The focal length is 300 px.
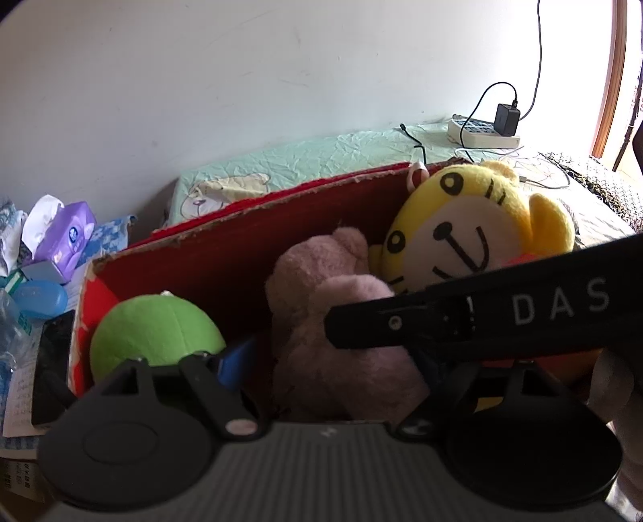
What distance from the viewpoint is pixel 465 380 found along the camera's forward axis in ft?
0.263

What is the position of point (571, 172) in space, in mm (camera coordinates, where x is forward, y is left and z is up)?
(674, -745, 294)

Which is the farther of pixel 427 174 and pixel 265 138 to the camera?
pixel 265 138

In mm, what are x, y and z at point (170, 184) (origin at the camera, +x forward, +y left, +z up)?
(525, 323, 167)

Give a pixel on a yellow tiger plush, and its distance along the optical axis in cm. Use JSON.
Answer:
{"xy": [470, 225], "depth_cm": 15.7}

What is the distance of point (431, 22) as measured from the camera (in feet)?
1.497

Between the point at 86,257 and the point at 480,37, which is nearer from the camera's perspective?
the point at 86,257

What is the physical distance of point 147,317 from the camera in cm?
11.7

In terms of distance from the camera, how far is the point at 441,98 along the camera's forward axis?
0.605 metres

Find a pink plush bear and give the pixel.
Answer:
[322, 281]

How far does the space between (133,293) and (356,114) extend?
1.837ft

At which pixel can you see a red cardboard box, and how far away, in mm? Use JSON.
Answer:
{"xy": [193, 273], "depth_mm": 184}

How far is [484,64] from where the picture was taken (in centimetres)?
56.2

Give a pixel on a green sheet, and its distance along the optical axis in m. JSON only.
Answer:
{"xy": [322, 161], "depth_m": 0.501}

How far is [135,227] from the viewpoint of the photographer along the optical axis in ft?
1.781

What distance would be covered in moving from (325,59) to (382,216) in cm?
43.8

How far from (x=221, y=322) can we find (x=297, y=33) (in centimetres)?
50.5

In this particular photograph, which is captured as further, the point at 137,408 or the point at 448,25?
the point at 448,25

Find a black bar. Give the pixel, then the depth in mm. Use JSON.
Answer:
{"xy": [342, 327], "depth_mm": 114}

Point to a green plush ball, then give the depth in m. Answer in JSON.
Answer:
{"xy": [157, 329], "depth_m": 0.114}

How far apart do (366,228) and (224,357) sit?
0.146 meters

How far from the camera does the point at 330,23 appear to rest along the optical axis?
0.419 m

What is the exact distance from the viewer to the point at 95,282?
14.6 cm
